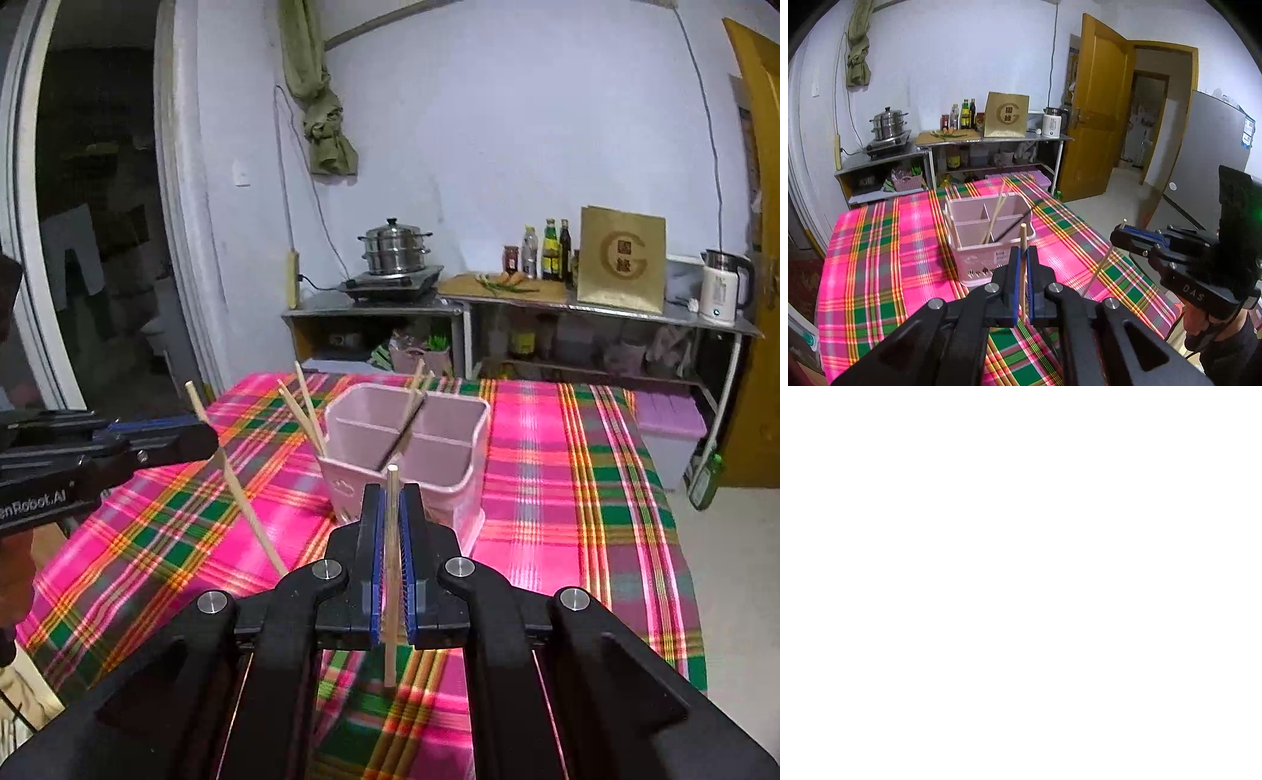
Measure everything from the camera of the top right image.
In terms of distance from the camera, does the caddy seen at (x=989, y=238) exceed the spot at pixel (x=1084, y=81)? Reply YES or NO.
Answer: NO.
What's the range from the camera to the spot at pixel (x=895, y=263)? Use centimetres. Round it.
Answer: That's 33 cm.
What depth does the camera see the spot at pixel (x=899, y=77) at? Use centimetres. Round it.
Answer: That's 94 cm.
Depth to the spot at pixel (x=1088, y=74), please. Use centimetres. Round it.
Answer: Looks like 120 cm.
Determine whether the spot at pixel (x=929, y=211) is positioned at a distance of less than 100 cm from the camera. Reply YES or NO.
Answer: YES.
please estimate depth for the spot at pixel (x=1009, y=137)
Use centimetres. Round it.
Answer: 120 cm from the camera.
